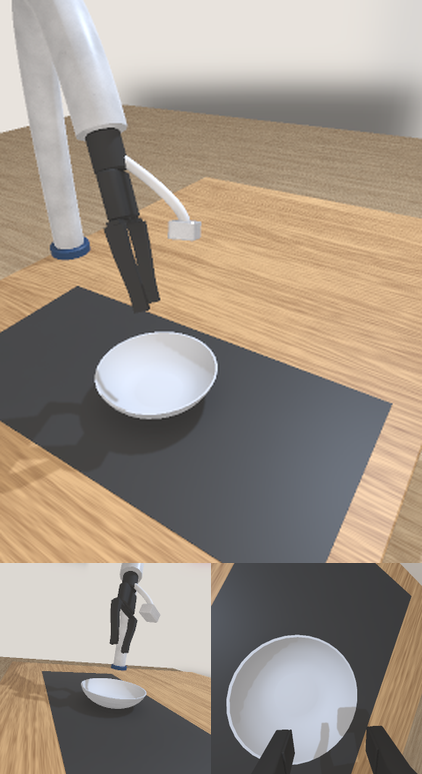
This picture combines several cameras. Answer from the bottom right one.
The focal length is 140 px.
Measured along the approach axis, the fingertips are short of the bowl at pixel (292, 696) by 12.9 centimeters.
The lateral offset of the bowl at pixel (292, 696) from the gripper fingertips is 5.5 centimeters to the left.
